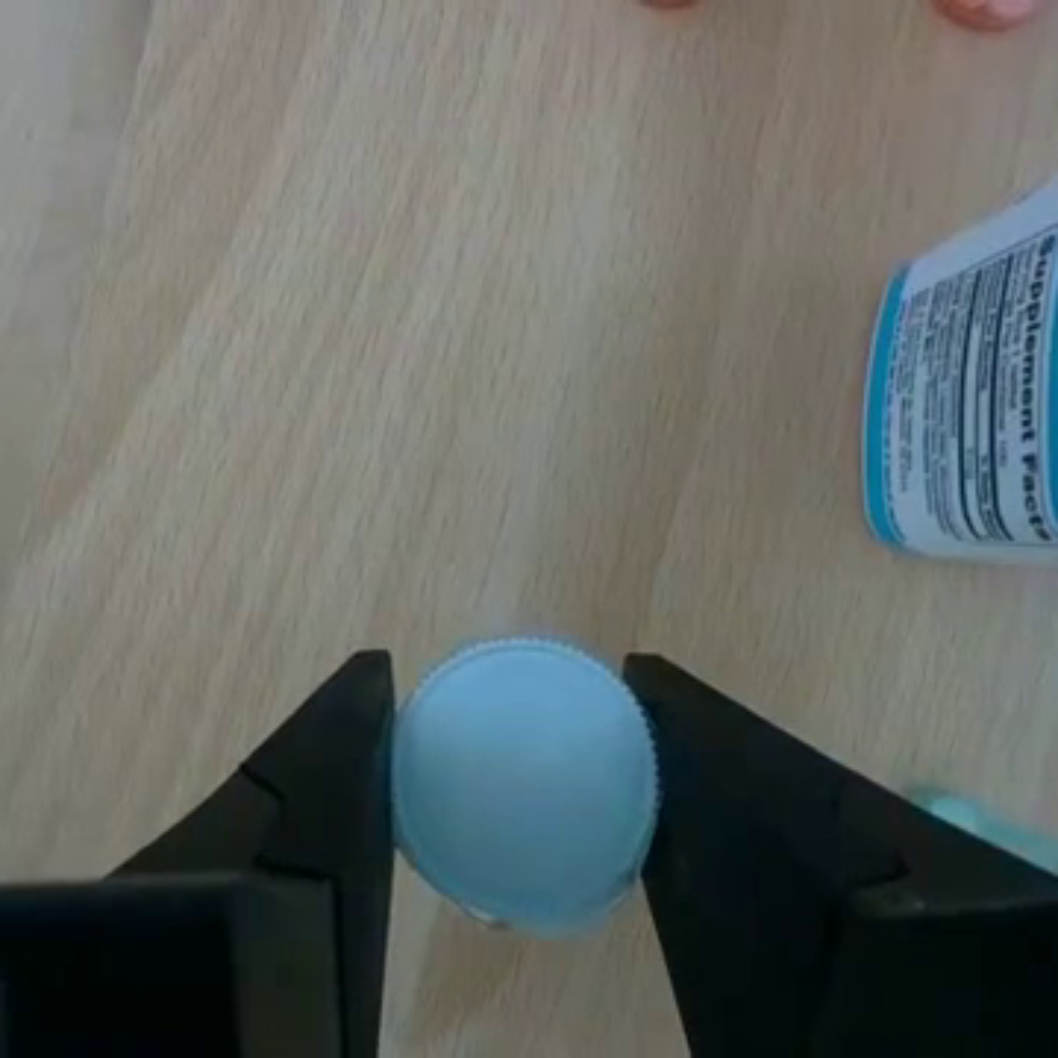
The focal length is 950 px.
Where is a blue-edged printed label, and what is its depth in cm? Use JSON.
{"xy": [968, 498], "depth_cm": 12.7}
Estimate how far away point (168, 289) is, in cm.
16.3
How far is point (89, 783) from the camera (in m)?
0.16
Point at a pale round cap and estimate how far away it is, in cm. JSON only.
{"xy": [524, 768], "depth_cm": 9.0}
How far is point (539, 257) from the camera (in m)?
0.16
